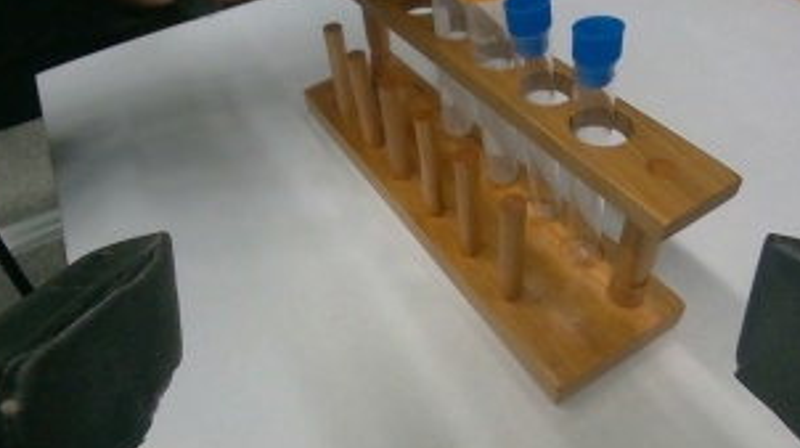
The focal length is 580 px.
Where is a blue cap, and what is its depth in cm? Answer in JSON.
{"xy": [597, 30], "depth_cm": 18.4}
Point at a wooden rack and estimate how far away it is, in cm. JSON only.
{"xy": [573, 314], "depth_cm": 23.6}
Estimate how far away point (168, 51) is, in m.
0.443
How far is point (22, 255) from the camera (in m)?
1.204
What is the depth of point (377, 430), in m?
0.227
